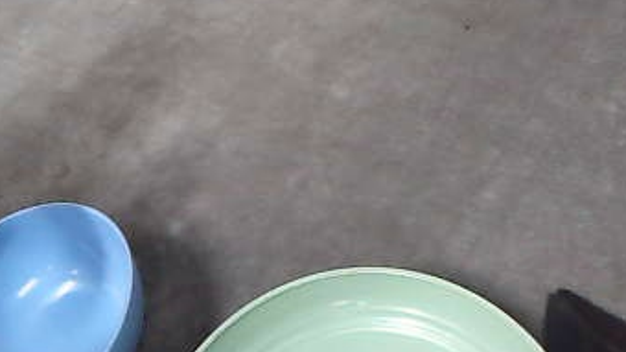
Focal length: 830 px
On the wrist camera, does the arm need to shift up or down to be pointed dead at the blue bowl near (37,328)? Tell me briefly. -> Go down to aim at the blue bowl.
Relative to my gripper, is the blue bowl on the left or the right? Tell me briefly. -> The blue bowl? left.
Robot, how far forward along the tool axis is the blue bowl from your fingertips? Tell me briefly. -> Around 30.1 cm forward.
